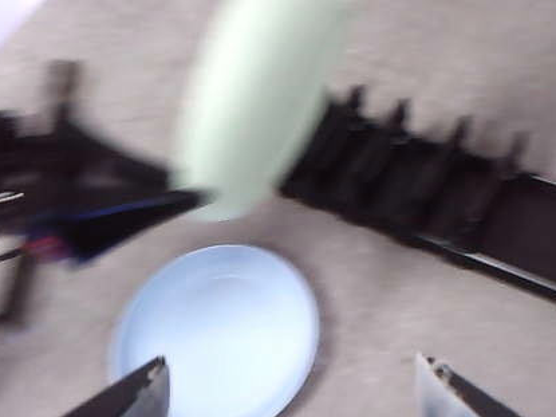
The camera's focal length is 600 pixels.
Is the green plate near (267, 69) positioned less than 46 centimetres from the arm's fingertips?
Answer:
yes
